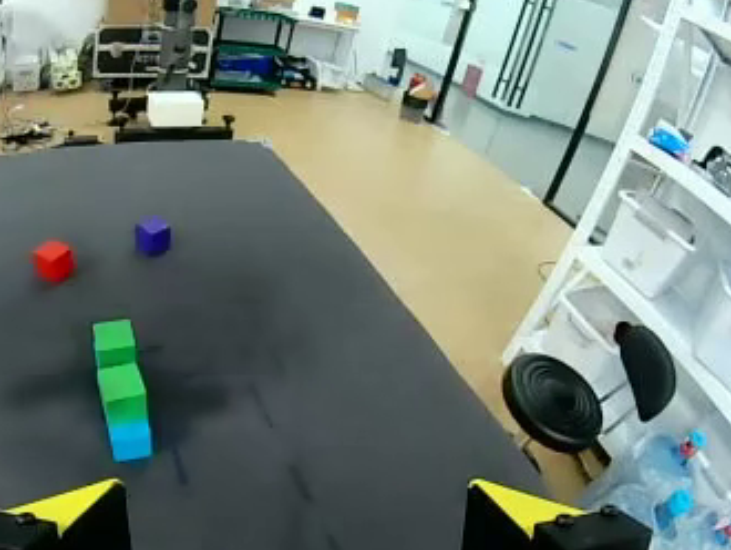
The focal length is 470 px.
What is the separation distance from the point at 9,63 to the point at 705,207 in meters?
4.160

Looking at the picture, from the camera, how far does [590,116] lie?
2.860 metres

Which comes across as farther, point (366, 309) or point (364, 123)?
point (364, 123)

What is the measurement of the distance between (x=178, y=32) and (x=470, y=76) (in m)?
2.479

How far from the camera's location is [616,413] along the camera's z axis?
1217 millimetres

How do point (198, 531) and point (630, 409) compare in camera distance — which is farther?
point (630, 409)

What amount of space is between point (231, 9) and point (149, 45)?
0.905 m

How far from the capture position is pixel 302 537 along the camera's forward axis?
0.291 metres

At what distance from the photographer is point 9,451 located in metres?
0.259

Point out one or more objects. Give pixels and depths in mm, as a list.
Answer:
- purple cube [151,233]: 482 mm

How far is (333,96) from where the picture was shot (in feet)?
13.082

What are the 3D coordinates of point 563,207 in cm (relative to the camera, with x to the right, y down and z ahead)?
(144.7, -51.3, 318.4)

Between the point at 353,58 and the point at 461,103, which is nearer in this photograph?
the point at 461,103

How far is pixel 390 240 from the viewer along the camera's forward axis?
2189 millimetres

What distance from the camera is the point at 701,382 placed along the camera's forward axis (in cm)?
104.4

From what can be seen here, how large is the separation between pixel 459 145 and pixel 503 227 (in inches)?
52.99

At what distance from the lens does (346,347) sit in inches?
18.40

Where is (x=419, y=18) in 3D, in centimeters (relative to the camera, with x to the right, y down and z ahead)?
(56.0, -240.4, 391.1)
